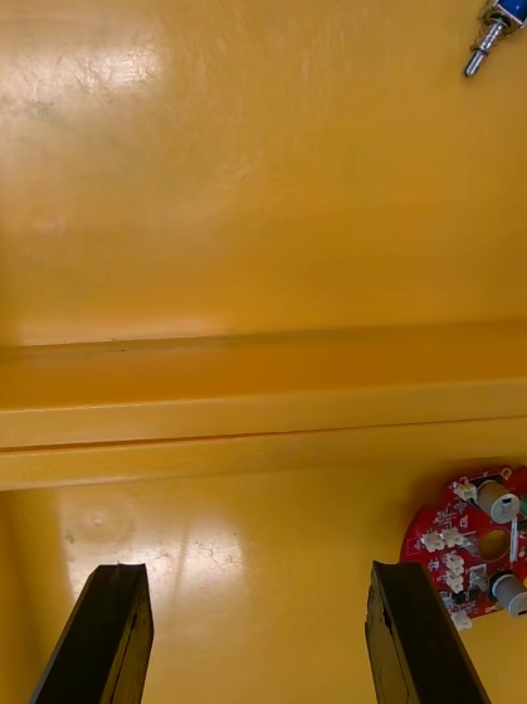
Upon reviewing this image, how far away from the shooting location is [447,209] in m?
0.22

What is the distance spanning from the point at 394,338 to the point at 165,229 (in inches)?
4.46

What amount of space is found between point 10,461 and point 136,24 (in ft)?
0.58

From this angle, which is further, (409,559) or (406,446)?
(409,559)

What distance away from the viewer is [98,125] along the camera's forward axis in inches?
8.03

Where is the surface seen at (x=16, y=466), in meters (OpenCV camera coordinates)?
(-0.089, 0.041, 0.178)

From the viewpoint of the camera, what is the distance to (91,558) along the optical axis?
0.26m

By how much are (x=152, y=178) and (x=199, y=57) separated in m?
0.05

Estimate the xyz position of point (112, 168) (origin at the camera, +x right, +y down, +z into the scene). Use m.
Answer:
(-0.064, -0.078, 0.209)

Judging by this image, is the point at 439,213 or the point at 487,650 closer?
the point at 439,213

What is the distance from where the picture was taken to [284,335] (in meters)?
0.23

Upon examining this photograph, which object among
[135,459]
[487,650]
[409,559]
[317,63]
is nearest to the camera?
[135,459]

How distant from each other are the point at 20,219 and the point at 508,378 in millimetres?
208

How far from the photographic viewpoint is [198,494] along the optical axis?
0.26m

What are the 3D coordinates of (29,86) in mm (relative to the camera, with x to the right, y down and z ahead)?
(-96, -109, 199)

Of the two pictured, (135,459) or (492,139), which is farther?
(492,139)

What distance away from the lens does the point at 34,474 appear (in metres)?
0.18

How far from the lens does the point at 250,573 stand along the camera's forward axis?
270 mm

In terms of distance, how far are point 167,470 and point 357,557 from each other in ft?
0.47

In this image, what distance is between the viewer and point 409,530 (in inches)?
9.96

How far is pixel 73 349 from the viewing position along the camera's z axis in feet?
0.75

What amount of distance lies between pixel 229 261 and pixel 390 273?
0.07 metres

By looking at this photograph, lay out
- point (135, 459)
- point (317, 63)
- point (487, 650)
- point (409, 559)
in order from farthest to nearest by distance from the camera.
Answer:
point (487, 650) > point (409, 559) > point (317, 63) > point (135, 459)
